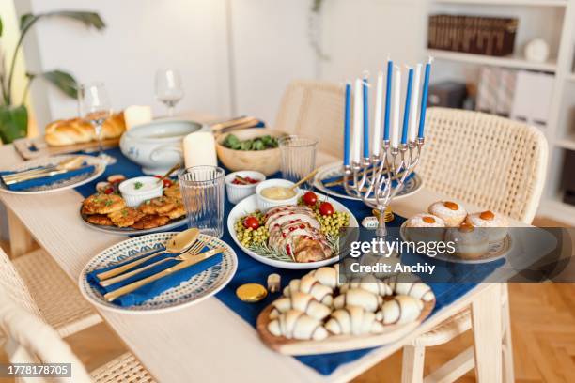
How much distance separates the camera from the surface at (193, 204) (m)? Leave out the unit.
1.590
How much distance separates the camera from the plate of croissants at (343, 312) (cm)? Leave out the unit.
126.3
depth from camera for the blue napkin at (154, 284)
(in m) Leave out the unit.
1.402
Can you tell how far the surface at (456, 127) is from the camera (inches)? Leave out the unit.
80.5
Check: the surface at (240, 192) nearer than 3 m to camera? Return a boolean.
True
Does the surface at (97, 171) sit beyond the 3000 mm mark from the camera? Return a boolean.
False
